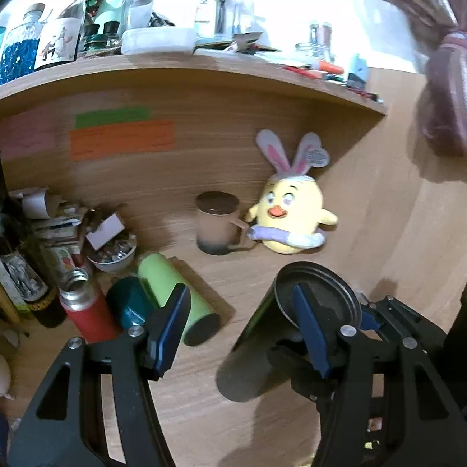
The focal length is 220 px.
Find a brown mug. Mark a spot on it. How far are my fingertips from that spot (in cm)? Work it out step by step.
Where the fingertips would meet: pixel (242, 291), depth ≈ 13.1 cm
Brown mug: pixel (217, 208), depth ≈ 42.6 cm
Forward = object depth - fingertip depth = 42.6 - 13.1 = 29.5 cm
Right of the fingertips ≈ -4.7 cm
Down from the fingertips ≈ -8.4 cm
Distance = sqrt(forward^2 + right^2 + down^2) = sqrt(29.5^2 + (-4.7)^2 + (-8.4)^2) = 31.0 cm
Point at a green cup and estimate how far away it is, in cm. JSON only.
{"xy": [157, 274], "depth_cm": 33.3}
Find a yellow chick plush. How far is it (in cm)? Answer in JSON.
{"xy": [289, 213], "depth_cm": 44.3}
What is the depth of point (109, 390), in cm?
20.1
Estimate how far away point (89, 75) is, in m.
0.128
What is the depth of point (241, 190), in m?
0.525
